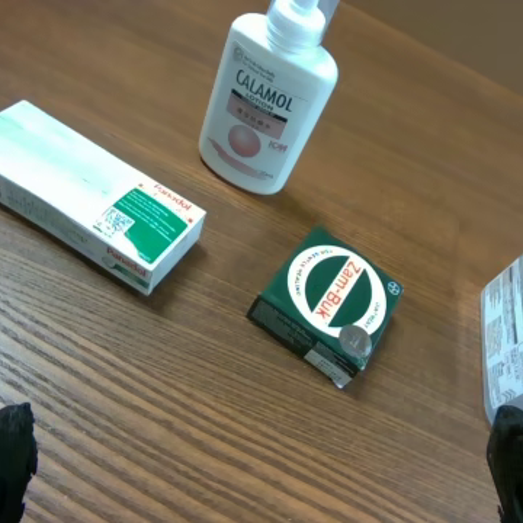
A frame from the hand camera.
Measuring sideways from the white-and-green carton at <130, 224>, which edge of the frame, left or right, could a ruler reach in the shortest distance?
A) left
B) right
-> A
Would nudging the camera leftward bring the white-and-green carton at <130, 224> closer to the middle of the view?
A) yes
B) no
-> A
